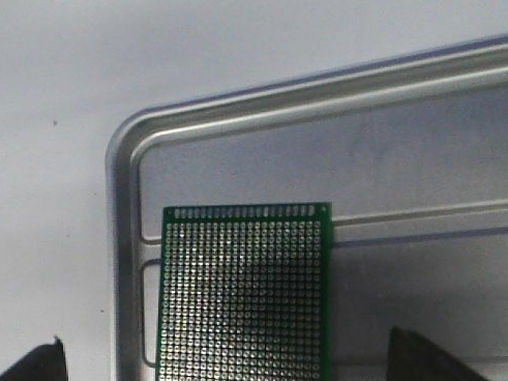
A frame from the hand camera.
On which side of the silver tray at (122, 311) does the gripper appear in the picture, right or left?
right

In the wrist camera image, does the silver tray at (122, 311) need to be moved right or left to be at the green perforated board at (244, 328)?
right

